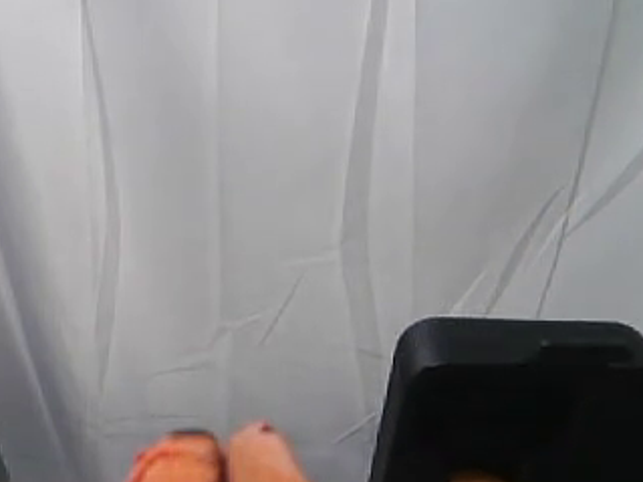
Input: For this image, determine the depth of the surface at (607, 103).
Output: Roughly 69.9 cm from the viewpoint.
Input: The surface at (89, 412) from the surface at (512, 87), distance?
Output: approx 38.8 cm
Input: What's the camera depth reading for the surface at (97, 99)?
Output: Maybe 69.2 cm.
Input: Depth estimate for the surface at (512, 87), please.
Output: That's 69.3 cm.
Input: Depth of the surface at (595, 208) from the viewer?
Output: 71.6 cm or so.
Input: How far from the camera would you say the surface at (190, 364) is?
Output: 73.8 cm or so.
